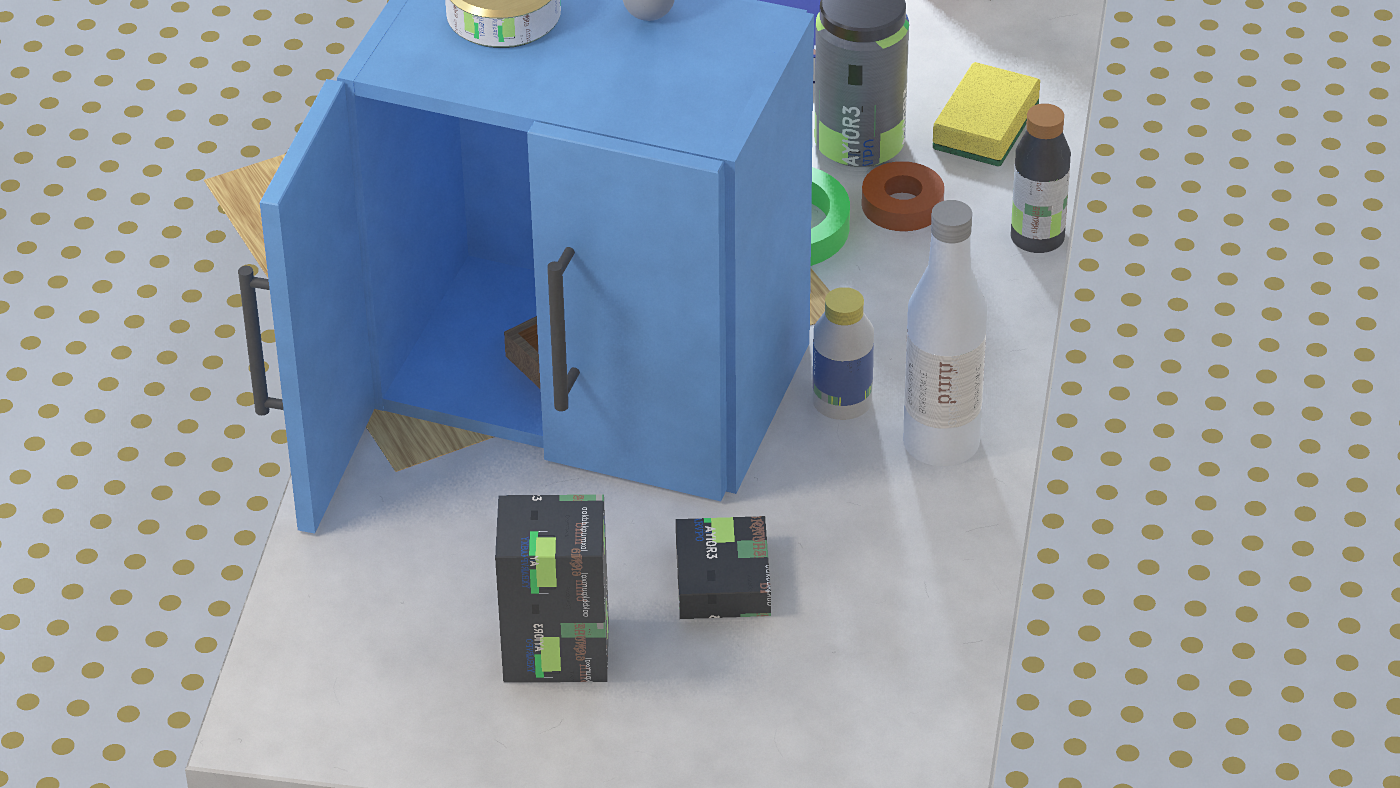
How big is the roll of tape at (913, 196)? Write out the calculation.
Real span ≈ 6.7 cm
Endpoints: (862, 196), (943, 196)
Apparent span = 943 - 862 = 81 px
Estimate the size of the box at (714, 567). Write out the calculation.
Real span ≈ 6.9 cm
Endpoints: (677, 569), (768, 566)
Apparent span = √((768 - 677)² + (569 - 566)²) = 91 px
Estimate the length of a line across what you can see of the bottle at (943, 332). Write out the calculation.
Real span ≈ 5.9 cm
Endpoints: (907, 331), (985, 334)
Apparent span = √((985 - 907)² + (334 - 331)²) = 78 px
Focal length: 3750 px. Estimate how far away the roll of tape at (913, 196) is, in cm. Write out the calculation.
Depth = focal length · real span / apparent span = 3750 · 6.7 / 81 = 310.2 cm
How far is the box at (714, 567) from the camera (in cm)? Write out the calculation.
Depth = focal length · real span / apparent span = 3750 · 6.9 / 91 = 284.3 cm
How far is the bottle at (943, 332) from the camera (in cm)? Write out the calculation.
Depth = focal length · real span / apparent span = 3750 · 5.9 / 78 = 283.7 cm
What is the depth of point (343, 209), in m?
2.79
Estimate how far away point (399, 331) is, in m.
2.96
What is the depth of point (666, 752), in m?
2.69
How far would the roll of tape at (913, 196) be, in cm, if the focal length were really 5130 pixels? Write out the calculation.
Depth = focal length · real span / apparent span = 5130 · 6.7 / 81 = 424.3 cm
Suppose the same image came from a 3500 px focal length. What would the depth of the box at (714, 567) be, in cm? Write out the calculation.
Depth = focal length · real span / apparent span = 3500 · 6.9 / 91 = 265.4 cm
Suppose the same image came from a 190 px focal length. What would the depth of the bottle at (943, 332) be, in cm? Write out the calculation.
Depth = focal length · real span / apparent span = 190 · 5.9 / 78 = 14.4 cm
